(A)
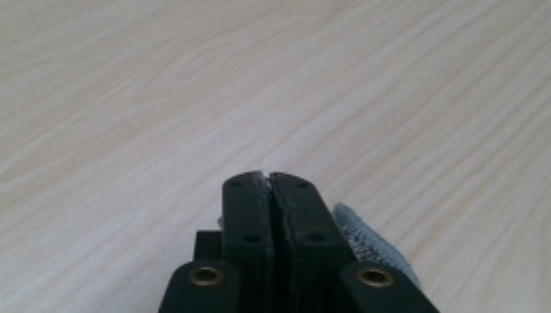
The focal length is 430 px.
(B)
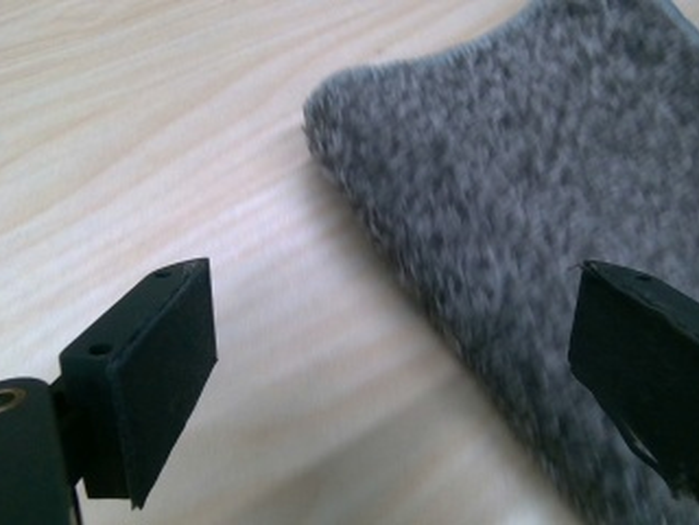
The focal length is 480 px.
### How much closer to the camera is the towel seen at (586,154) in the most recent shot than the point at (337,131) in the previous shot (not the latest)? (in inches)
2 in

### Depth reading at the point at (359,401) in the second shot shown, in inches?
~5 in

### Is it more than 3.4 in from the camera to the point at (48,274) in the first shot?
yes

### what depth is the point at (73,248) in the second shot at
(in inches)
~6 in

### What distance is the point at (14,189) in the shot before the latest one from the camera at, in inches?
~7 in

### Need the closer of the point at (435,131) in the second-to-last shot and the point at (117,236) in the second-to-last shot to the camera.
the point at (117,236) in the second-to-last shot

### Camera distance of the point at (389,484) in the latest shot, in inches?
~5 in

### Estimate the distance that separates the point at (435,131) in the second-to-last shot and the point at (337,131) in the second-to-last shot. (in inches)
~2 in

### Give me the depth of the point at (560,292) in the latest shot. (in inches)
~5 in

